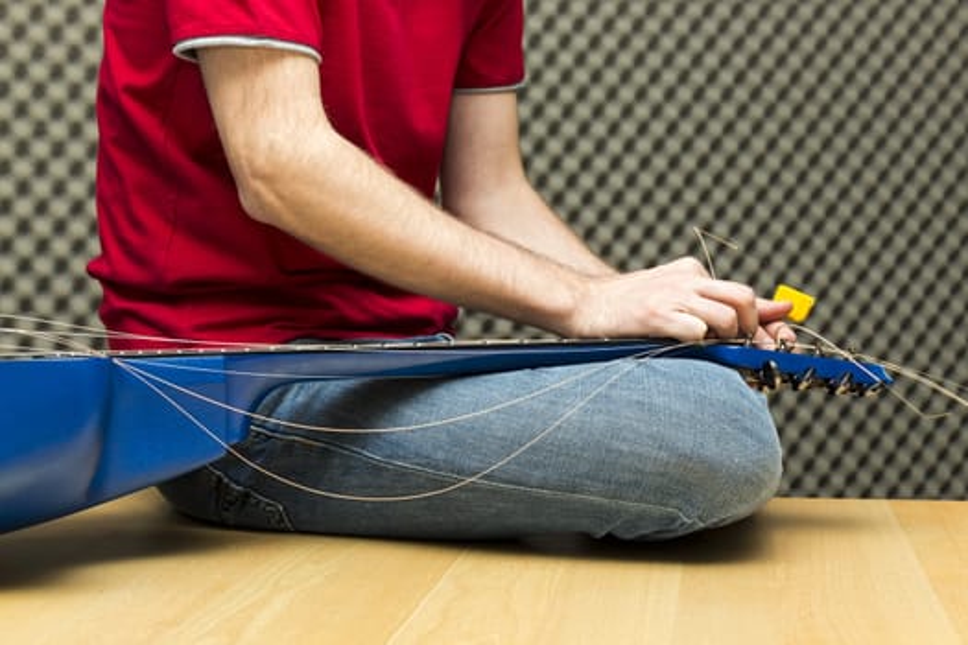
Input: Let me know the length of the guitar headstock at [801, 369]. A rough figure will do.
Output: About 0.2m
Input: How far does the camera sit from the guitar headstock at [801, 369]? A rough figure will do.
Output: About 2.0m
